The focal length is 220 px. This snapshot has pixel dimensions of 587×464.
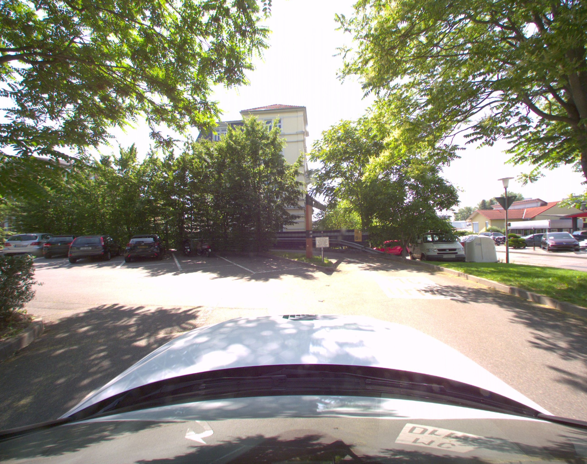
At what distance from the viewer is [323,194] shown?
55.3ft

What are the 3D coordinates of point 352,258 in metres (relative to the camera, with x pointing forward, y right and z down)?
(12.20, 3.05, 1.53)

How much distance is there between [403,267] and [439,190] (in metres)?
6.29

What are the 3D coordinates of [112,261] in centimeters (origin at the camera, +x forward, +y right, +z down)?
(1257, -1059, 172)

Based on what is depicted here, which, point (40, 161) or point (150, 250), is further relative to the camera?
point (150, 250)

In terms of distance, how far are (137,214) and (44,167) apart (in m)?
12.7

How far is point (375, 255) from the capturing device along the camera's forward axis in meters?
12.8

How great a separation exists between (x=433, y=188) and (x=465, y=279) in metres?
9.32

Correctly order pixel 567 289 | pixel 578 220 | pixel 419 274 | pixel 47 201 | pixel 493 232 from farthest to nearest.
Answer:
pixel 493 232, pixel 578 220, pixel 419 274, pixel 567 289, pixel 47 201

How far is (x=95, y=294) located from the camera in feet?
19.7

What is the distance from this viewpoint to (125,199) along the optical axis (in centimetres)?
1532

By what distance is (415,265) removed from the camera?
30.7 ft

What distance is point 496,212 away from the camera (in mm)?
47847

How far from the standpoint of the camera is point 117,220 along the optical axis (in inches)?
622

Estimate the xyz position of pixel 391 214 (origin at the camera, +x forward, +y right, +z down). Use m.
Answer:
(13.00, 5.56, -0.93)

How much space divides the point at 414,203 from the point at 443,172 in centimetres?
445

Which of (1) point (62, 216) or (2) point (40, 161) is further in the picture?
(1) point (62, 216)

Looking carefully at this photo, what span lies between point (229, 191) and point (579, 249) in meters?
29.9

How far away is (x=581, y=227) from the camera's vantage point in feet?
108

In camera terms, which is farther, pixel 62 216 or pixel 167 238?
pixel 62 216

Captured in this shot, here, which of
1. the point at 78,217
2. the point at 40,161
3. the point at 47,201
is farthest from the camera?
the point at 78,217

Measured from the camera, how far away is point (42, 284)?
3953 millimetres

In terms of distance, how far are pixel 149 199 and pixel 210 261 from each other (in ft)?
22.9
